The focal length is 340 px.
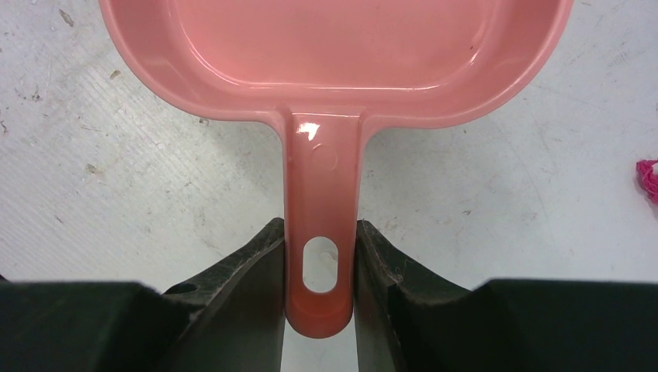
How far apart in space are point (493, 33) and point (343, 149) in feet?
0.225

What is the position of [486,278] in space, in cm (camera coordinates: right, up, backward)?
(13.2, -7.7, -27.8)

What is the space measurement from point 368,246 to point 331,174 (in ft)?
0.087

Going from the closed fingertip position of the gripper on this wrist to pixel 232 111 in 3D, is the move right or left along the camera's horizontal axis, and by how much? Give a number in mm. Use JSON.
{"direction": "left", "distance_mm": 27}

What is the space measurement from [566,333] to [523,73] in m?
0.093

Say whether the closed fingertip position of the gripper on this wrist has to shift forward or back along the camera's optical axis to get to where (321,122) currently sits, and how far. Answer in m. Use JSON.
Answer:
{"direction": "back", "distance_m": 0.039}

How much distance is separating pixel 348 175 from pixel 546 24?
75 millimetres

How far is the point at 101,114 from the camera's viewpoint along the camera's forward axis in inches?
8.73

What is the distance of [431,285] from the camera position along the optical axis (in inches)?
2.98

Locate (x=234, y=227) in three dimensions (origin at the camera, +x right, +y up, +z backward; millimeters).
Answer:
(-67, -31, -245)

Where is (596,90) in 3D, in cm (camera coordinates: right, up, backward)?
(21.4, 7.6, -26.4)

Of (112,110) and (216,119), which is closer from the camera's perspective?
(216,119)

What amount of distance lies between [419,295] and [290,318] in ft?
0.243

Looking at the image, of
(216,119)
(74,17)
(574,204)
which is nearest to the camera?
(216,119)

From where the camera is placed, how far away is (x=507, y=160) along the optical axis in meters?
0.264

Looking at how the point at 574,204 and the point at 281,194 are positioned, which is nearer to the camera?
the point at 281,194

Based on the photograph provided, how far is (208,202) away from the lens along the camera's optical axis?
0.787 feet

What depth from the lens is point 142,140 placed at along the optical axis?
228 mm

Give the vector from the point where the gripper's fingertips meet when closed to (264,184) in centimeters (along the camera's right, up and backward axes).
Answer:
(-4.2, 1.9, -9.4)

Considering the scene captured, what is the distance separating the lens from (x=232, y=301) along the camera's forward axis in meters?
0.066

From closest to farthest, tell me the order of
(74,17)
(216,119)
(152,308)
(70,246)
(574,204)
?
1. (152,308)
2. (216,119)
3. (74,17)
4. (70,246)
5. (574,204)

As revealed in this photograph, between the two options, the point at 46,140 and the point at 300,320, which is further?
the point at 46,140

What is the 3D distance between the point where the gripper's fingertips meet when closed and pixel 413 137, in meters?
0.134

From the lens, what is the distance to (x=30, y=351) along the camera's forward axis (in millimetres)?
30

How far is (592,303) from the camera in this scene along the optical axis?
1.29 inches

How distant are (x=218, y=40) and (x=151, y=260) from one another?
18.0cm

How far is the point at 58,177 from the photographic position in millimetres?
225
